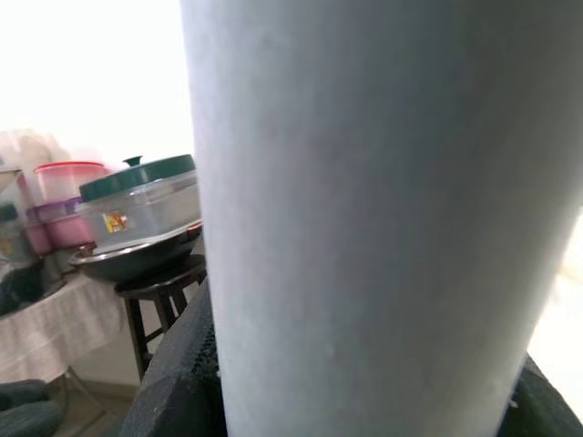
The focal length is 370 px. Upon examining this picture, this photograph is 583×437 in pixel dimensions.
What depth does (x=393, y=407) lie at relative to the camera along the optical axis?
5.7 cm

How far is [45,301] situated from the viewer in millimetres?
889

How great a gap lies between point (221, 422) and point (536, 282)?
2.32 inches

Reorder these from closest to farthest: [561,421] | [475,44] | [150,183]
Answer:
[475,44] < [561,421] < [150,183]

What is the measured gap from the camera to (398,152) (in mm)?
44

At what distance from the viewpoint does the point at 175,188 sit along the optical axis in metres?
0.869

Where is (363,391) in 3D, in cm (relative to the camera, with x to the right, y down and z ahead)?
(1.1, 2.7, 5.6)

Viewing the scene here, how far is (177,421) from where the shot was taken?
0.061 meters

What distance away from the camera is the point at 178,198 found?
881 mm

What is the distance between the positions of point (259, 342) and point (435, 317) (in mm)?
27

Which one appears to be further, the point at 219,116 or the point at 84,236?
the point at 84,236

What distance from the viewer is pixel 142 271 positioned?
874 millimetres

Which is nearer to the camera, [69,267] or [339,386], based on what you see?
[339,386]

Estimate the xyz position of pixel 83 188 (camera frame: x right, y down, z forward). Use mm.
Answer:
(-486, -61, 854)

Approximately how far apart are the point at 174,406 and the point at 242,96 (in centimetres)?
5.1

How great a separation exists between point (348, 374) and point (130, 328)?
40.11 inches

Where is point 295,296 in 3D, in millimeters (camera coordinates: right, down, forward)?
(1, 12, 53)

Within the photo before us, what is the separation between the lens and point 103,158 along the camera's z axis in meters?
1.093

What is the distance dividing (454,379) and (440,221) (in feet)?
0.087

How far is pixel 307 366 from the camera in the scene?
0.057 meters

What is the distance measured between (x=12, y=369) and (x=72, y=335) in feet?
0.431

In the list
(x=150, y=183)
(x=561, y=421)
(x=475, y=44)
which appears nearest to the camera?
(x=475, y=44)
